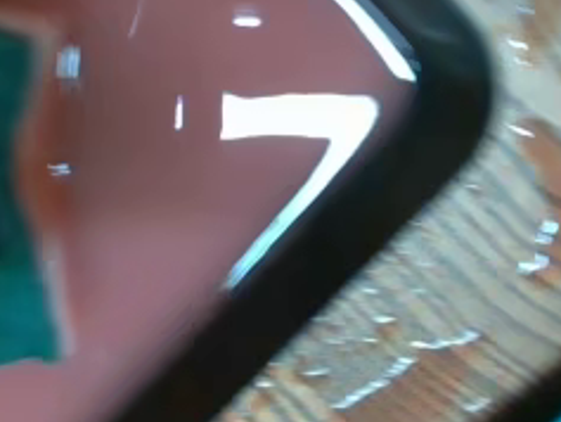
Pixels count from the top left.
Q1. Guess how far pixel x=72, y=259 is from the lens.
A1. Around 8.5 inches.

Q2. What's the depth to pixel x=195, y=254?
A2. Around 8.8 inches.

Q3. What distance is pixel x=244, y=209 from the camera at?
A3. Around 8.8 inches.

Q4. What depth would a depth sensor at the camera report for pixel x=162, y=138?
A4. Around 8.3 inches.

Q5. What depth would a depth sensor at the camera report for pixel x=98, y=411?
A5. Around 9.2 inches.

